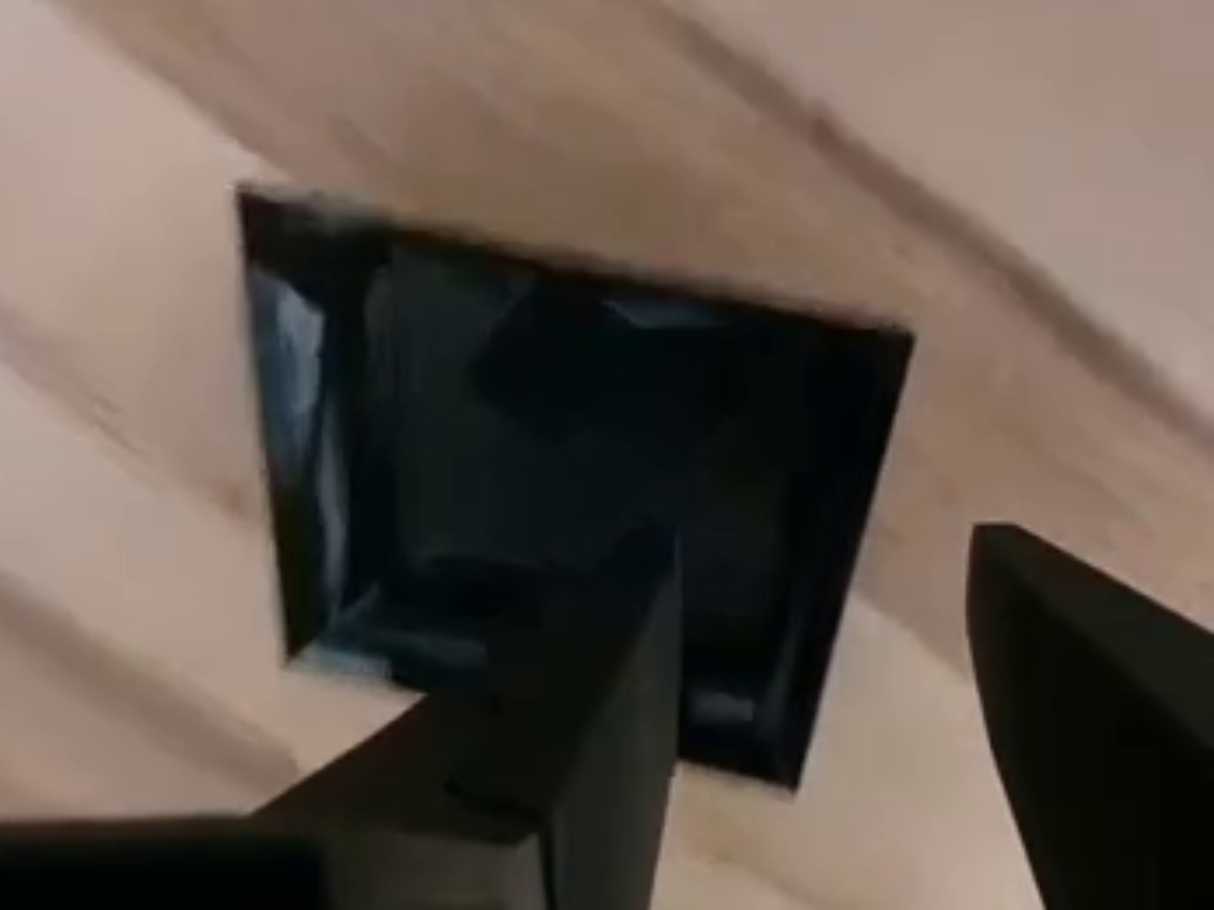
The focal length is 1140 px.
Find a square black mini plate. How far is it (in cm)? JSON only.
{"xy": [526, 404], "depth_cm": 13.1}
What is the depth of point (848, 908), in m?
0.17
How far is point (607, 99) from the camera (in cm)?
11.0
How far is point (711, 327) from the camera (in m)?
0.12
